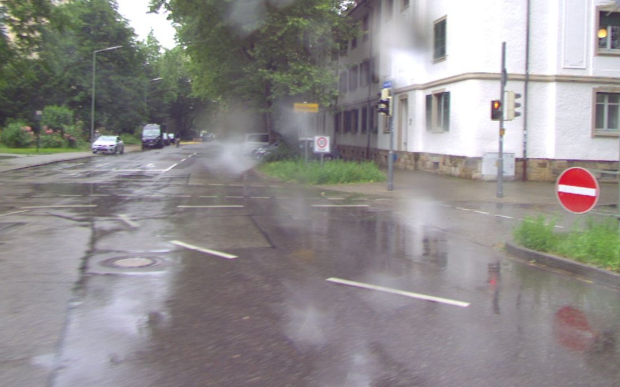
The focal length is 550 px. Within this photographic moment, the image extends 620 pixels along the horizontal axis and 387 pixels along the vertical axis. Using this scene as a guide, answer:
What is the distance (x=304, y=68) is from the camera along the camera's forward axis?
75.4ft

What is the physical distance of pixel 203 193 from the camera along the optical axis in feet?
48.9

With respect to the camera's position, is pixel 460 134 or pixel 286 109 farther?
pixel 286 109

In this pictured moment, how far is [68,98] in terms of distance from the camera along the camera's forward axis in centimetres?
5978

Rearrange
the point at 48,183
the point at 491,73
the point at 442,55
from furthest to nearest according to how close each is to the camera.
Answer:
1. the point at 442,55
2. the point at 491,73
3. the point at 48,183

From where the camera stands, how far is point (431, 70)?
80.2ft

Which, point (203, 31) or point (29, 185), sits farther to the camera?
point (203, 31)

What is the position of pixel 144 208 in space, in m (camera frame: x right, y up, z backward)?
(-3.41, -0.30, -11.33)

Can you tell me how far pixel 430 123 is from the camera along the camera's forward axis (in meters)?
24.5

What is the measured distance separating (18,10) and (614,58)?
2467 centimetres

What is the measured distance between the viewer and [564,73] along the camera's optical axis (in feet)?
67.3

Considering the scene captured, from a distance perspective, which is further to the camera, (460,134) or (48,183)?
(460,134)

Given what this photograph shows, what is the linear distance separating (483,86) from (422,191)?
18.3 ft

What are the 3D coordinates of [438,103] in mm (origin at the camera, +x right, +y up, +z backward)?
(5568, 3790, -24050)

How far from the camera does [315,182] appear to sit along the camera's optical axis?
2016cm

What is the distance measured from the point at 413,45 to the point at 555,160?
848 centimetres

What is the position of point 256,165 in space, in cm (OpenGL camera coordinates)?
(-267, 132, -2758)

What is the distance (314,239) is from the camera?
2105 centimetres

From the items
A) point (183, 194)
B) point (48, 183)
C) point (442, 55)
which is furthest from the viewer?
point (442, 55)

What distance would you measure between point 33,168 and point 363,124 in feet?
67.3

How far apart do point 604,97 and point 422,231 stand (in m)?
15.9

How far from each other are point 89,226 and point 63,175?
12333 mm

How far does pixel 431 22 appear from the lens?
24.3 m
